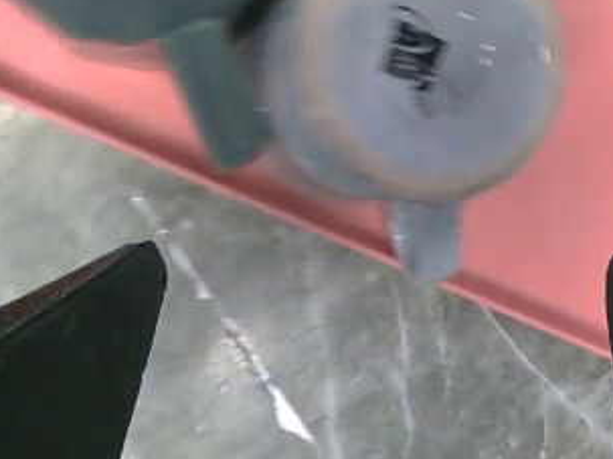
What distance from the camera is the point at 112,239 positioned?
0.273m

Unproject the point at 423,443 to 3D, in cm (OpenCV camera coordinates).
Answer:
(4.5, 8.1, 30.3)

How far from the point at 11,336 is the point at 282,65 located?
0.105m

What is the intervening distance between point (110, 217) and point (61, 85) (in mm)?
45

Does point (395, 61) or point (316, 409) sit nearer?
point (395, 61)

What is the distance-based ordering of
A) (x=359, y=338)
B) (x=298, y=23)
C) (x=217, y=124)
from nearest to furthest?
(x=298, y=23)
(x=217, y=124)
(x=359, y=338)

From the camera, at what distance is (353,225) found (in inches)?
11.04

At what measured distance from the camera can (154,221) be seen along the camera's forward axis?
0.274m

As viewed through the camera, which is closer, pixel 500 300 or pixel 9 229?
pixel 9 229

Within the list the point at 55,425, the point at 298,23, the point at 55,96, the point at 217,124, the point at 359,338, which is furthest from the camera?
the point at 359,338

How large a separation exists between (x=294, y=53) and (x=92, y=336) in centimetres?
8.4

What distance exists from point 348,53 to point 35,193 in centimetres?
13.3

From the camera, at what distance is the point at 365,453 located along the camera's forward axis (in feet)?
0.982

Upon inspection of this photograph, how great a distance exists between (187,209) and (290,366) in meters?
0.067

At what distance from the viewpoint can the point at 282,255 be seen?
28.3cm

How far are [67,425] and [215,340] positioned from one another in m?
0.165

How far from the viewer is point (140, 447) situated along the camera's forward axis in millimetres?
286

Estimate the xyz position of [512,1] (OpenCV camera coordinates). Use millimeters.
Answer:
(49, -55, 183)

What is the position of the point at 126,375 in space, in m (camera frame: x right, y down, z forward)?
(-0.030, 0.024, 0.141)

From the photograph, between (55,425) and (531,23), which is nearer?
(55,425)

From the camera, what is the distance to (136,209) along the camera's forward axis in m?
0.273

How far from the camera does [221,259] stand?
0.280m

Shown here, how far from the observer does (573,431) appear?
0.312 meters
